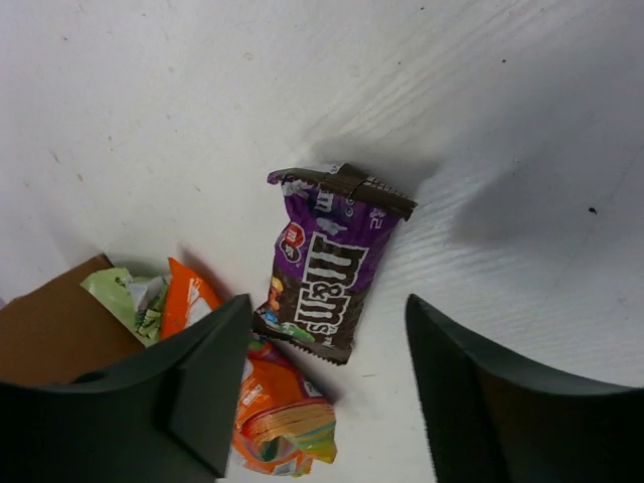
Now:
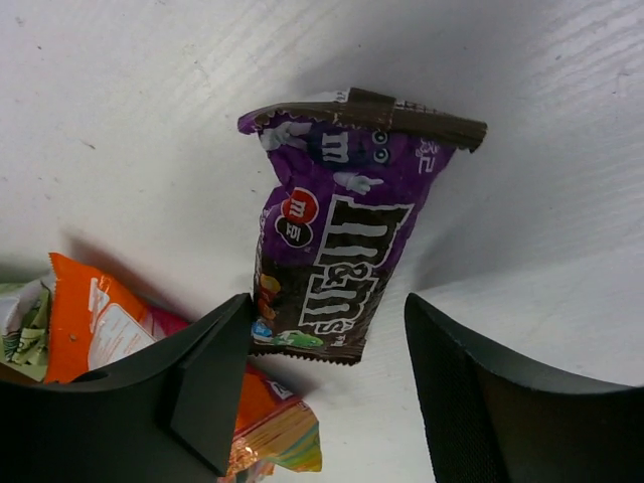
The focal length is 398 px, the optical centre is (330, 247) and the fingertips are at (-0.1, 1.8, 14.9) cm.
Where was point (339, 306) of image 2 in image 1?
[324, 313]
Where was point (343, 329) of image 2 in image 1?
[329, 332]
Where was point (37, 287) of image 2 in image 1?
[160, 281]
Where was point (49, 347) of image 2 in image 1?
[162, 327]
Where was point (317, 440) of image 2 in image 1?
[332, 435]
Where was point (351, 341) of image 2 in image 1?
[338, 345]
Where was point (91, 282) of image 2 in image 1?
[190, 281]
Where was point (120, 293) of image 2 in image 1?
[205, 290]
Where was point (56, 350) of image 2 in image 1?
[165, 330]
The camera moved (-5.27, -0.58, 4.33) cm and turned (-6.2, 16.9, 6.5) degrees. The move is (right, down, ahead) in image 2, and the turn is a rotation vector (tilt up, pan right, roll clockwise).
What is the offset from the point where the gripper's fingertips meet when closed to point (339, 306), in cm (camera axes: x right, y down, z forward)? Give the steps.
Match in image 1: (324, 313)
Lens distortion: small
Without the rotation = (324, 313) rotated by (6.2, -16.9, -6.5) degrees = (209, 278)
Parallax in x = 209 − 339 = -130 px
Pixels from centre = 209 − 330 = -121 px
Depth = (focal length × move right − pixels from centre × move ahead) ÷ parallax = (398 × (-5.27) − (-121) × 4.33) ÷ (-130) = (-2097.46 − (-523.93)) ÷ (-130) = -1573.53 ÷ (-130) = 12.1 cm
Right of the camera = (x − centre x) × depth ÷ focal length = (339 − 330) × 12.1 ÷ 398 = 0.3 cm
Down from the camera = (y − centre y) × depth ÷ focal length = (306 − 247) × 12.1 ÷ 398 = 1.8 cm
From the fingertips = (right, down, depth) − fingertips = (0.3, 1.8, 12.1) − (-0.1, 1.8, 14.9) = (0.4, 0.0, -2.8) cm
Would the fingertips close on that exact spot? no
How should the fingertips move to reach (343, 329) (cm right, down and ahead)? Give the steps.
Match in image 1: (329, 332)
Lens distortion: small
Without the rotation = (329, 332) rotated by (6.2, -16.9, -6.5) degrees = (217, 297)
Parallax in x = 217 − 343 = -126 px
Pixels from centre = 217 − 330 = -113 px
Depth = (focal length × move right − pixels from centre × move ahead) ÷ parallax = (398 × (-5.27) − (-113) × 4.33) ÷ (-126) = (-2097.46 − (-489.29)) ÷ (-126) = -1608.17 ÷ (-126) = 12.8 cm
Right of the camera = (x − centre x) × depth ÷ focal length = (343 − 330) × 12.8 ÷ 398 = 0.4 cm
Down from the camera = (y − centre y) × depth ÷ focal length = (329 − 247) × 12.8 ÷ 398 = 2.6 cm
From the fingertips = (right, down, depth) − fingertips = (0.4, 2.6, 12.8) − (-0.1, 1.8, 14.9) = (0.5, 0.8, -2.1) cm
Would the fingertips close on that exact spot? maybe
